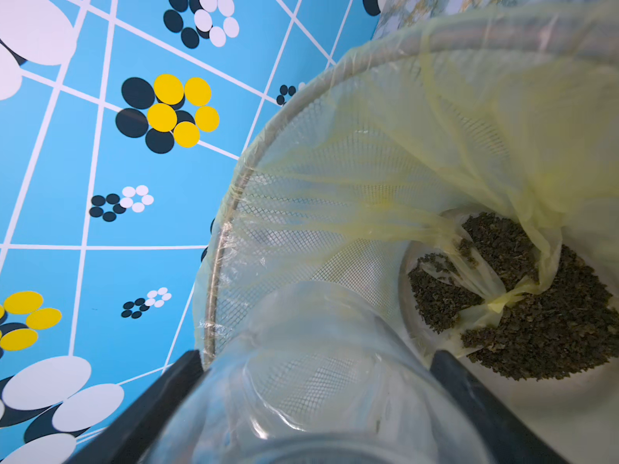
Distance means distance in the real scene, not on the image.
How far is the spot at pixel 44,334 to the spot at pixel 501,262?
~60.3 cm.

how far away is the spot at pixel 483,391 from the camera in this shot
~7.6 cm.

Taking the spot at pixel 333,96 as the closer one, how much farther is the spot at pixel 228,105?
~24.1 cm.

So which is further, the spot at pixel 501,262 or the spot at pixel 445,273?
The spot at pixel 445,273.

Find the depth of the spot at pixel 44,334.
~37.9 cm.

